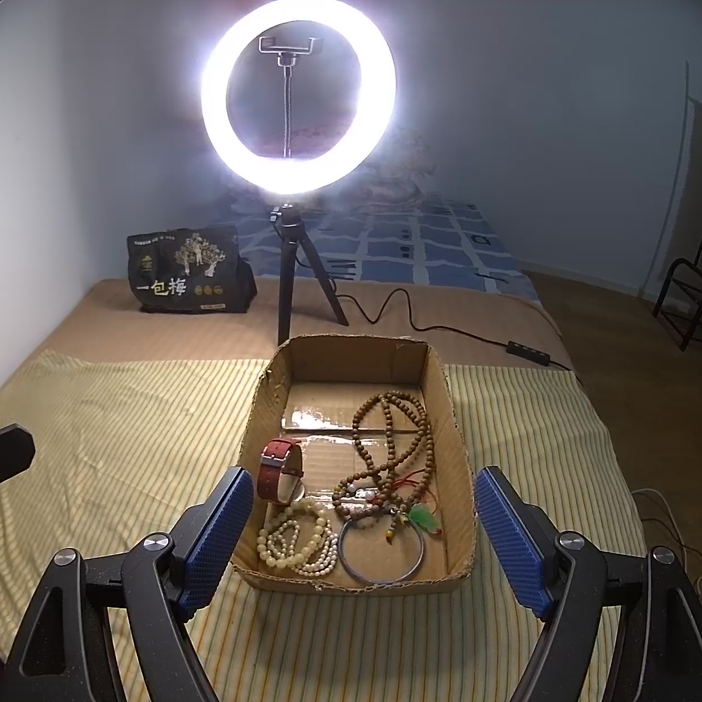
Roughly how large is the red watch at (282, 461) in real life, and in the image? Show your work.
Physical size: about 5.4 cm
Opposite edges: (274, 504), (287, 438)
Size in the image = sqrt((287 - 274)^2 + (504 - 438)^2) = 67 px
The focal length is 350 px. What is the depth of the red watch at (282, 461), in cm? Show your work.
Distance from the camera = focal length * physical size / size in the image = 350 * 5.4 / 67 = 28.2 cm
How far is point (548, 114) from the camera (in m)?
1.11
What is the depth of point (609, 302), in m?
1.46
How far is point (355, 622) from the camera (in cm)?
21.6
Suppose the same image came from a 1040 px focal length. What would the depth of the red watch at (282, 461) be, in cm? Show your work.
Distance from the camera = focal length * physical size / size in the image = 1040 * 5.4 / 67 = 83.8 cm
